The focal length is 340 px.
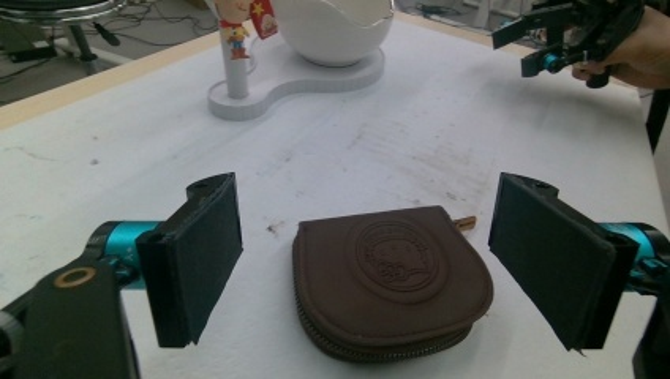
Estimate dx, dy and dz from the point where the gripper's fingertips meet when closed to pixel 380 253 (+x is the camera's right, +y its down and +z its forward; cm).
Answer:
(1.5, 3.0, 8.1)

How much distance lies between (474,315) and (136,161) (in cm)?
25.9

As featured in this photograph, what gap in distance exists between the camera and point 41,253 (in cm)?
20.0

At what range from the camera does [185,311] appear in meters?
0.07

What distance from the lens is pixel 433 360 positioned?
0.585 feet

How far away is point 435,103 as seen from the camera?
1.272 feet

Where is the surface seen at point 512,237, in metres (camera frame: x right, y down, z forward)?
(0.051, 0.014, 0.096)

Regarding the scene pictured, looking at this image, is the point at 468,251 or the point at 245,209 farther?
the point at 245,209

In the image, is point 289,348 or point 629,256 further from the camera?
point 289,348

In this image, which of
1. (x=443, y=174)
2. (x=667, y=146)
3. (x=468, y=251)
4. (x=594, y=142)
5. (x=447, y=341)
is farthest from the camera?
(x=667, y=146)

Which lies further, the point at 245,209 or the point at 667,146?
the point at 667,146

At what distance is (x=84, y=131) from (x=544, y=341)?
0.37 metres

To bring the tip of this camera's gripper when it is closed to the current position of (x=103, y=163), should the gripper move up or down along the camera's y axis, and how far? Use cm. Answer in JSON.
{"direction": "up", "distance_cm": 2.6}

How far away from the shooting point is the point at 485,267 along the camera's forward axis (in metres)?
0.20

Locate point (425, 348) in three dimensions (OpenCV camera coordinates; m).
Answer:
(0.046, 0.079, 0.169)

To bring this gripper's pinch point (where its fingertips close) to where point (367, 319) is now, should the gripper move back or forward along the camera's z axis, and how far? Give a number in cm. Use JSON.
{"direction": "forward", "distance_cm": 5.2}

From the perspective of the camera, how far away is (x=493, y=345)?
187 mm

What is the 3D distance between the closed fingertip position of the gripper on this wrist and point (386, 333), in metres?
0.08

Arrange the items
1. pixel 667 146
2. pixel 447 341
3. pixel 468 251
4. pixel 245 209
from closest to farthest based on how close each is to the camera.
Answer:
1. pixel 447 341
2. pixel 468 251
3. pixel 245 209
4. pixel 667 146

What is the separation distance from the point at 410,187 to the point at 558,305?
0.20 meters

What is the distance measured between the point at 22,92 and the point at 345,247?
1799 mm

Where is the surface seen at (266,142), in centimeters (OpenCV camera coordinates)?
(-5.9, -4.0, 30.1)

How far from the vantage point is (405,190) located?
274mm

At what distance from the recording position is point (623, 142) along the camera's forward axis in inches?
14.52

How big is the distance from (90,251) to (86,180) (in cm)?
21.3

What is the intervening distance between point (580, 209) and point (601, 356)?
0.13m

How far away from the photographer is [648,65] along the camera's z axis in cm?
35.8
